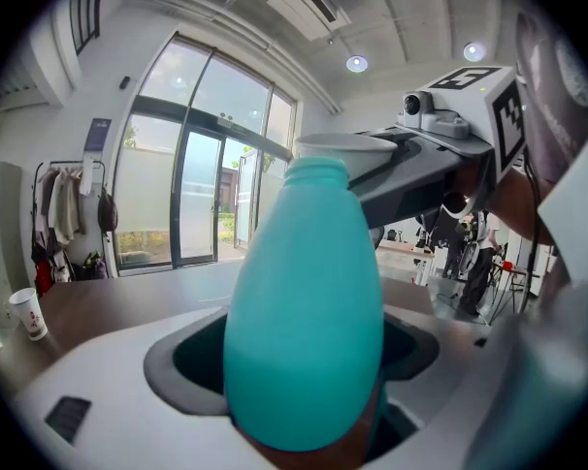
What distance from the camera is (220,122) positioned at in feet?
6.80

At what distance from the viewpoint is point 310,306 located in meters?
0.06

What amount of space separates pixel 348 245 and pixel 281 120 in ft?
13.80

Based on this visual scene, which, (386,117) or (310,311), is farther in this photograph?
(386,117)

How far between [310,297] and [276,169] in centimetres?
358.8

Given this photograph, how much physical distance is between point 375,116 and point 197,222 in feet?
16.19

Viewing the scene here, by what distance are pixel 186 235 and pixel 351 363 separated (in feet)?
9.03

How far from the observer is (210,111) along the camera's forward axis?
75.08 inches

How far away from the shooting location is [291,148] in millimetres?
3371

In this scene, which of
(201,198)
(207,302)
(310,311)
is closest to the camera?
(310,311)

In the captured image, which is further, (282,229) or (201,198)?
(201,198)

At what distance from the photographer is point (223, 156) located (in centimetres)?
232.7

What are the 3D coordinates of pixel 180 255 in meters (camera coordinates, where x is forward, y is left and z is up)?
(2.080, 1.879, -0.341)

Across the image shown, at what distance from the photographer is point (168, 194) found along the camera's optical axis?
1806mm

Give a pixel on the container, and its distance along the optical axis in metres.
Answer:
(307, 305), 0.062 metres

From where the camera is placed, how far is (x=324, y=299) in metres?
0.06

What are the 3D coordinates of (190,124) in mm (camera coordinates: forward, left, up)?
(1748, 1687, 1797)

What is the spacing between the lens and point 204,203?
2269 mm
